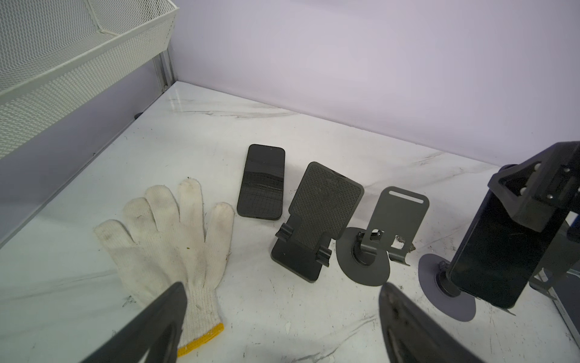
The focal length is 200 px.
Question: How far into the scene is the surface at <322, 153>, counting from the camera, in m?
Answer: around 0.43 m

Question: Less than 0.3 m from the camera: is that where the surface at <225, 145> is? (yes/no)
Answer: no

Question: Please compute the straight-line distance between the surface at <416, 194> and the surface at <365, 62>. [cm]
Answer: around 32 cm

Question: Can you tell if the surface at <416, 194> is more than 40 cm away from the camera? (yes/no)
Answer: no

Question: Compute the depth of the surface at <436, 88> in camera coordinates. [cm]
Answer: around 45 cm

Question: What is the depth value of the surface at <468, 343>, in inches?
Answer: around 10 in

